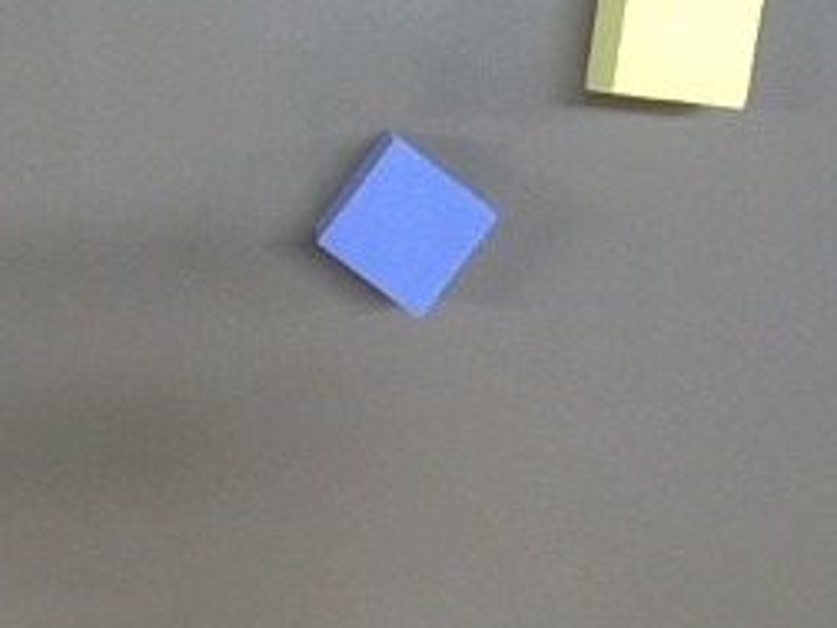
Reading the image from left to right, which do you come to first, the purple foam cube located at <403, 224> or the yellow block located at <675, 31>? The purple foam cube.
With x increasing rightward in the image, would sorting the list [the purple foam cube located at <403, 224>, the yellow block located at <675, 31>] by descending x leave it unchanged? No.
